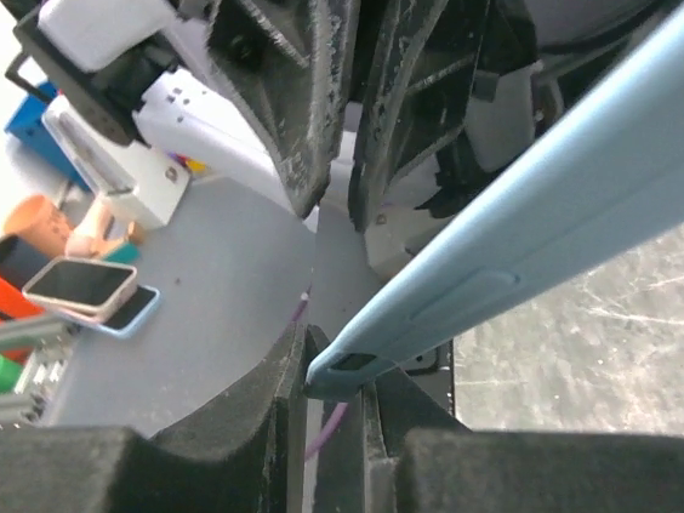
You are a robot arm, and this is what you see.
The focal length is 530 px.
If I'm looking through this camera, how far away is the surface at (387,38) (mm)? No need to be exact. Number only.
140
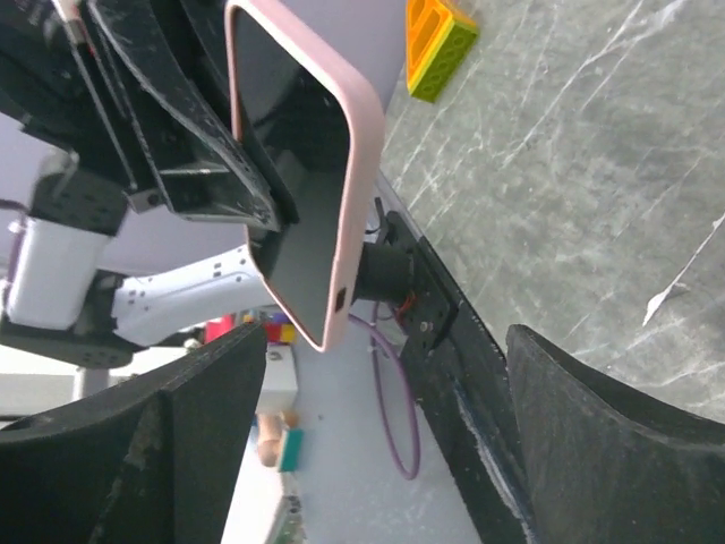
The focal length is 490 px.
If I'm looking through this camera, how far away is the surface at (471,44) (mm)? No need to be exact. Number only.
500
